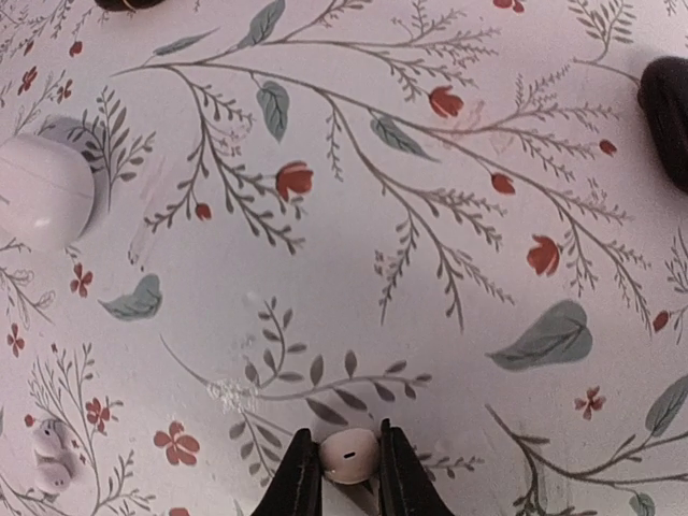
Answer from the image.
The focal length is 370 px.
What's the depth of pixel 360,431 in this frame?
92 mm.
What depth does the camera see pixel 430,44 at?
108 mm.
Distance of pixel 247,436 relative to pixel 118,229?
82 mm.
